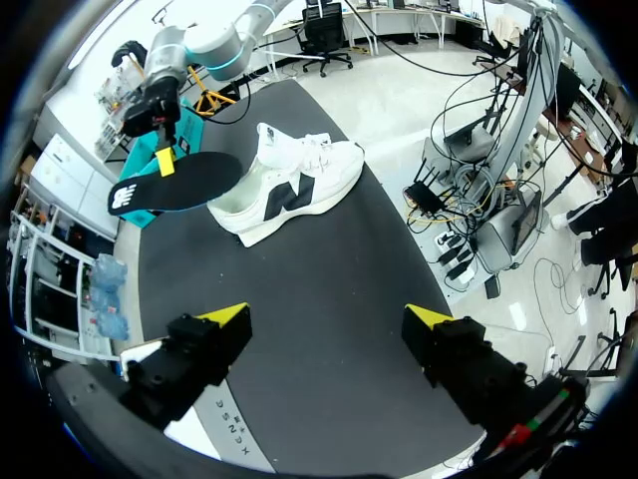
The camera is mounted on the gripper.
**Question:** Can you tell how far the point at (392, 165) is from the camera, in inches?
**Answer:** 51.2 inches

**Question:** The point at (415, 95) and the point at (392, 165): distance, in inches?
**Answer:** 40.0 inches

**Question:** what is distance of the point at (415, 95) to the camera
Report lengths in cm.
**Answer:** 156.2 centimetres

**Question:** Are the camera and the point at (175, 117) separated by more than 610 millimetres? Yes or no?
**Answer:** no

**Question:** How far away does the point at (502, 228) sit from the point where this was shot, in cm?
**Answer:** 65.9 centimetres

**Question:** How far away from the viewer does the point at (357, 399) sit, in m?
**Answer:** 0.247 metres

